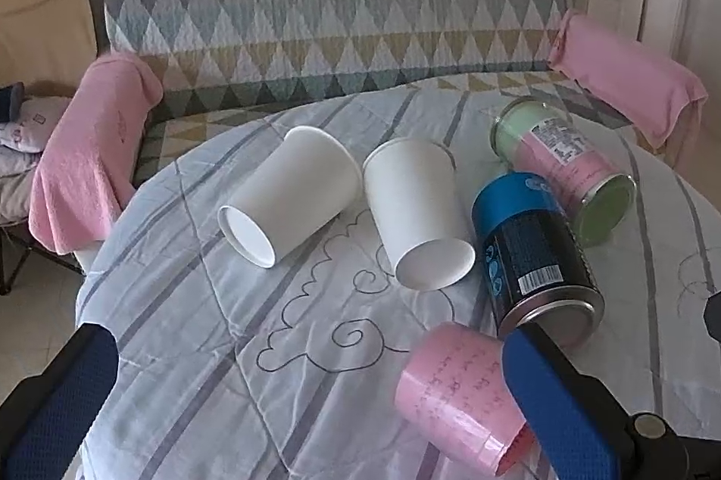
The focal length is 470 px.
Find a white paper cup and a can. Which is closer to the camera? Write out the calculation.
White paper cup: pixel (310, 177), depth ≈ 31.6 cm
Can: pixel (538, 273), depth ≈ 22.3 cm
Depths: 22.3 < 31.6
Answer: can
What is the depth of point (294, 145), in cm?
32.6
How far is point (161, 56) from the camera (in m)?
1.25
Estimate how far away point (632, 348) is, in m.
0.23
